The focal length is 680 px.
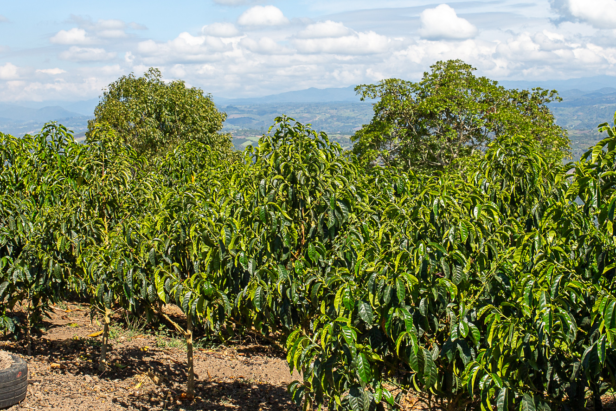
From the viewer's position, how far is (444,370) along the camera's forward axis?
21.8 ft

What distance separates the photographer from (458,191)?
7.82 metres

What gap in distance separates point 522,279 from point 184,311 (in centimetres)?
487

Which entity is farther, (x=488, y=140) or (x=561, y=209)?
(x=488, y=140)

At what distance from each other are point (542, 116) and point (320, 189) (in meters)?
21.2

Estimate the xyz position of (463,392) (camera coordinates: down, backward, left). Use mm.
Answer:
(1845, -6729, -1542)

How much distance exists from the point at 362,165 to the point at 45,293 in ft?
20.3

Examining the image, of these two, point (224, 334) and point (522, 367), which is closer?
point (522, 367)

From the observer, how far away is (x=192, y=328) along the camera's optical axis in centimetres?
1068

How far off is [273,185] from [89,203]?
499 cm

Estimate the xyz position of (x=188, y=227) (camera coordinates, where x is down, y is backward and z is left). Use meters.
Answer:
(0.31, -9.84, 1.68)

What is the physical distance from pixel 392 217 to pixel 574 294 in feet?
8.49

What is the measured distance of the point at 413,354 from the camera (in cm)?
599

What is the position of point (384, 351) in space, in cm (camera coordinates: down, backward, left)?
(146, -687, -78)

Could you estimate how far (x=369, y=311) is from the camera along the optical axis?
6.19 m

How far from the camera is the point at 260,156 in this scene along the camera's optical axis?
27.7 feet

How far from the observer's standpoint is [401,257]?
6.36 metres

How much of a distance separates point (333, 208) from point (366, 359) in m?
2.05

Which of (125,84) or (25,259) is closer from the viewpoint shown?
(25,259)

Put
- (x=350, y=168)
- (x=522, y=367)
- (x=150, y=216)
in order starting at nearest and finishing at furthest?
(x=522, y=367)
(x=350, y=168)
(x=150, y=216)

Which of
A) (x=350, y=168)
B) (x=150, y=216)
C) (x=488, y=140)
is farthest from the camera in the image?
(x=488, y=140)

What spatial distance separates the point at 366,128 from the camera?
29109mm

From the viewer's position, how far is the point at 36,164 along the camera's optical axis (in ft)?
43.3
